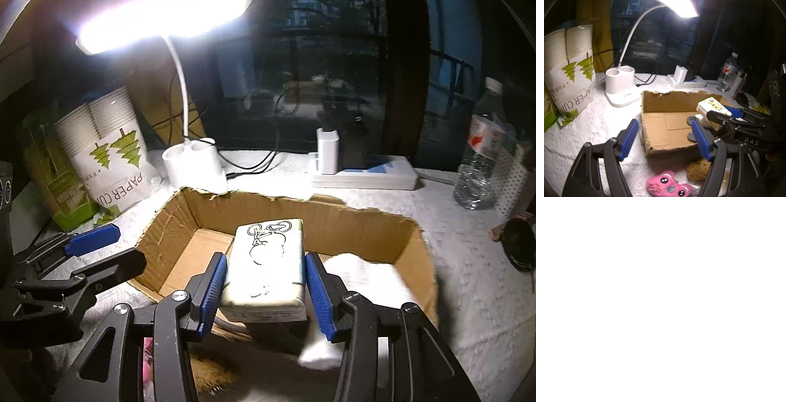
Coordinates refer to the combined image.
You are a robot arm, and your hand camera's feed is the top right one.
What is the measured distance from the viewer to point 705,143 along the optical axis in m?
0.074

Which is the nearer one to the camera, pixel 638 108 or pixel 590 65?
pixel 590 65

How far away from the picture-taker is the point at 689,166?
5.37 inches

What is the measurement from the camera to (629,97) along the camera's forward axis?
0.260 metres

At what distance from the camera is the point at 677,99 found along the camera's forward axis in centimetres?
24.1

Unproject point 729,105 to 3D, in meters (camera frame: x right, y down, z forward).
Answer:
(0.207, 0.024, 0.257)

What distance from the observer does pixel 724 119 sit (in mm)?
127

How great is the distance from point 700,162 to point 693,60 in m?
0.498

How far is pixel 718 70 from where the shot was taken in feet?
2.018

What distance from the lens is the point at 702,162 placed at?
13.6 cm

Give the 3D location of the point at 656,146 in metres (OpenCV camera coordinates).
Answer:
(-0.017, 0.099, 0.180)

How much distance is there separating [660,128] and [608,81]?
18.6 cm

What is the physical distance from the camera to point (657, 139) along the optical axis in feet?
0.636

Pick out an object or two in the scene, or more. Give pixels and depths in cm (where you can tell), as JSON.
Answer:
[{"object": "paper-cup sleeve", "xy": [569, 70]}, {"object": "brown plush", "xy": [698, 169], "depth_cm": 12.0}, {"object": "pack", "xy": [712, 105], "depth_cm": 17.2}, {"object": "pink plush toy", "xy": [668, 188]}]

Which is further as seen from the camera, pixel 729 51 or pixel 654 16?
pixel 729 51

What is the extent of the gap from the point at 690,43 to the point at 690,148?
1.660 ft

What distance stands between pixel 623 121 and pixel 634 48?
320 mm

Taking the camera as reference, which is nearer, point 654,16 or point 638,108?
point 638,108
